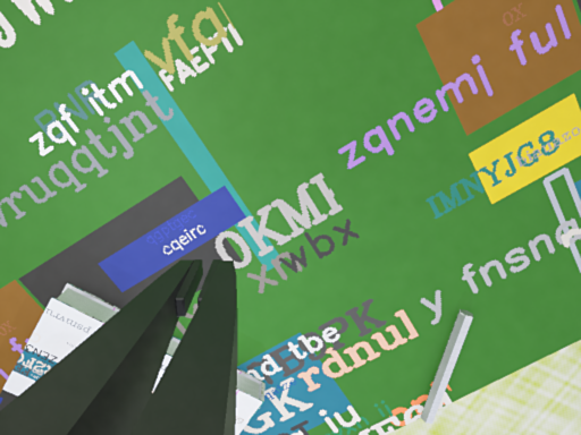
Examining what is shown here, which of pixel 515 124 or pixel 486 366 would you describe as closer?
pixel 515 124

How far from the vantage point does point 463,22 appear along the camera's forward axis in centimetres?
18.1

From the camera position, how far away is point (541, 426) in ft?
0.847

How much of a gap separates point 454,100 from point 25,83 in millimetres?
197

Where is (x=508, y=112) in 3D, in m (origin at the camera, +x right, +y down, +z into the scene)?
(0.105, -0.050, 0.194)

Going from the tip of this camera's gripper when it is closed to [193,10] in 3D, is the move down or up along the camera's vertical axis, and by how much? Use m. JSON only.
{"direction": "up", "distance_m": 0.105}

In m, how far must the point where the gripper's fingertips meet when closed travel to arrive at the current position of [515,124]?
0.163

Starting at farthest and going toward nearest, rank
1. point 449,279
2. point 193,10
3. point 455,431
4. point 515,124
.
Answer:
point 455,431 > point 449,279 > point 515,124 > point 193,10

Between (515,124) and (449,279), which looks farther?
(449,279)

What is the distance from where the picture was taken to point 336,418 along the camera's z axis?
0.815 ft

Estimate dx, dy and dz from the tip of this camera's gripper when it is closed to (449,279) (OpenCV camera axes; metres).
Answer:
(0.113, 0.018, 0.094)

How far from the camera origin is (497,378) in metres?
0.243

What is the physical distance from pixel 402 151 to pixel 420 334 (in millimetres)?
107

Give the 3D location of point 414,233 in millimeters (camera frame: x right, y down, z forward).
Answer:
(65, 9, 212)

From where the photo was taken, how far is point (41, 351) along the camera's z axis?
8.17 inches

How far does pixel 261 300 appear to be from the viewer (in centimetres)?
22.1

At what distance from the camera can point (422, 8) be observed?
17.8cm

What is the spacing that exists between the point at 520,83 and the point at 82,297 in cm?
24.3

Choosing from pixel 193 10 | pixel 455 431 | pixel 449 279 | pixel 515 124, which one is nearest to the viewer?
pixel 193 10

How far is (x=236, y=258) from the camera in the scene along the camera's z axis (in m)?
0.213

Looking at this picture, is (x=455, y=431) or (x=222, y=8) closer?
(x=222, y=8)

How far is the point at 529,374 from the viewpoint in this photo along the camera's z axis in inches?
9.64

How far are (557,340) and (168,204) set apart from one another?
233 millimetres

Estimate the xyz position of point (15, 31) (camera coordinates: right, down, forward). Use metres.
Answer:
(-0.119, -0.081, 0.176)

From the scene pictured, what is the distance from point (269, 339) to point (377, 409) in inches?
3.27

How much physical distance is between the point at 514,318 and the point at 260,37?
0.668 feet
